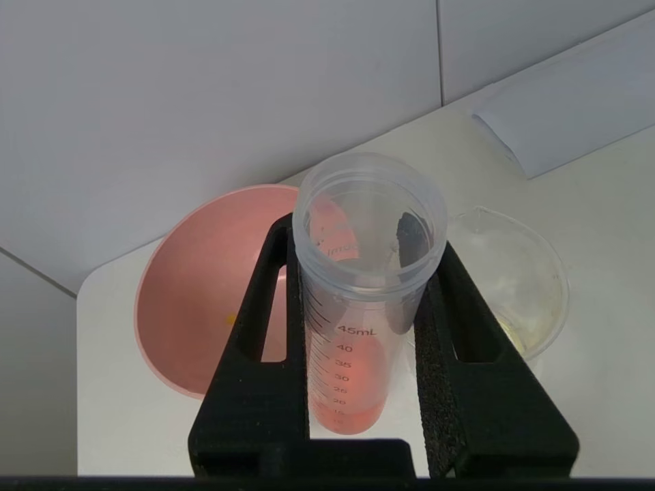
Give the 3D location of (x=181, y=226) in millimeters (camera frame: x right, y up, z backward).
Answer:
(-104, 13, -311)

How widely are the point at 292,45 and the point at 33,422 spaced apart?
1.966 ft

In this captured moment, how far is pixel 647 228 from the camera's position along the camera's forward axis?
307mm

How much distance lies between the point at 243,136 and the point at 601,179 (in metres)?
0.28

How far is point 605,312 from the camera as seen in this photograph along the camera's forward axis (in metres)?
0.28

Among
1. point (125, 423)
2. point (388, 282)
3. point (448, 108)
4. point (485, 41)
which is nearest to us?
point (388, 282)

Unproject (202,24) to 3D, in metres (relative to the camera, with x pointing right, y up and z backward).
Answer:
(-0.082, 0.145, -0.284)

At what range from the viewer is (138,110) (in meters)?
0.31

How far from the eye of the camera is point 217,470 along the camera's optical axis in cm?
6.7

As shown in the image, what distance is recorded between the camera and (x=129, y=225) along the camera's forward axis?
0.39 m

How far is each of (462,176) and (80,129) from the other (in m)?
0.29

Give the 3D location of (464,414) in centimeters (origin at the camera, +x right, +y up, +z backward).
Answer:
(2.1, -2.6, -7.0)

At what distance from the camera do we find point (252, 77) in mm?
325

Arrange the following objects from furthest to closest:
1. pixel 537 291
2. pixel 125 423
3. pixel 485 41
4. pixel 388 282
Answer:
pixel 485 41 > pixel 125 423 > pixel 537 291 > pixel 388 282

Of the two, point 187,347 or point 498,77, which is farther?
point 498,77

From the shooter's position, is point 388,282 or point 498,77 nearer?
point 388,282

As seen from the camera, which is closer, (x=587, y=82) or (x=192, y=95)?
(x=192, y=95)

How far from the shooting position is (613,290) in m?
0.29

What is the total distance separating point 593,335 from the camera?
28.0 cm

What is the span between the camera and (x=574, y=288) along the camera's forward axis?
29.8 centimetres

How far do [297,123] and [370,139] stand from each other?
82 mm

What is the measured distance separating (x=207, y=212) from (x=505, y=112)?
0.27 meters

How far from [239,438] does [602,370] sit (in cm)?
27.4
